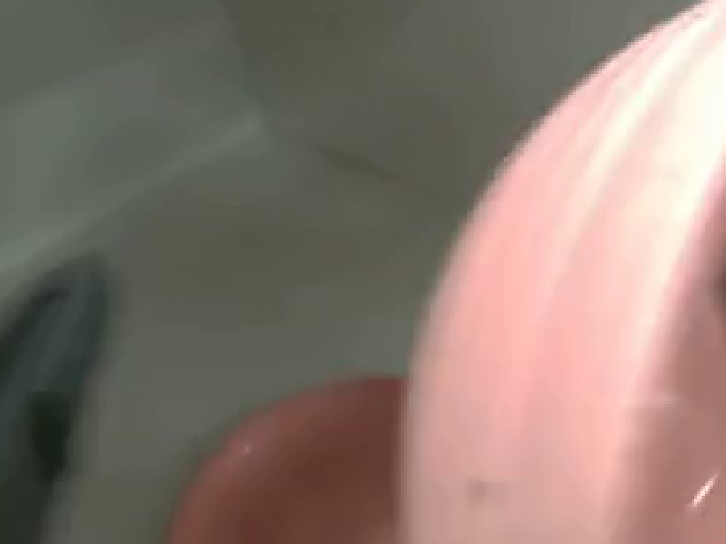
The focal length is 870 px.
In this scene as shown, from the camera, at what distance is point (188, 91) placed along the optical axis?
679mm

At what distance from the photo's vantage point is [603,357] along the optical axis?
0.293 ft

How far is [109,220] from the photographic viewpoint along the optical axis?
66.7 cm

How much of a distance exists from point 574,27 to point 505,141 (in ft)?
0.295

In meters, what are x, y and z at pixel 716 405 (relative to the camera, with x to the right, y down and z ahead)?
(0.070, 0.027, 0.170)

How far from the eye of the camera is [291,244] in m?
0.610

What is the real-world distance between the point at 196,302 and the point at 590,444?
1.649ft

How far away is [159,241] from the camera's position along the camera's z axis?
0.640 metres

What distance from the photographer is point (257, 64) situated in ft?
2.249

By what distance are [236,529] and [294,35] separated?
1.234 feet

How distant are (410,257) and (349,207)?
0.087 metres

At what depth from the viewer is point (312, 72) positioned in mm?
641

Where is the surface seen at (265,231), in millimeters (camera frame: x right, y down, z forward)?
(-70, -28, 628)

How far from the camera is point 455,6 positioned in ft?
1.601

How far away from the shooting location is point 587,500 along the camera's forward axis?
3.43 inches

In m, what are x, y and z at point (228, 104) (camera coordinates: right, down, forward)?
(-0.108, -0.134, 0.711)

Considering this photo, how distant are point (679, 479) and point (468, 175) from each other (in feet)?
1.293
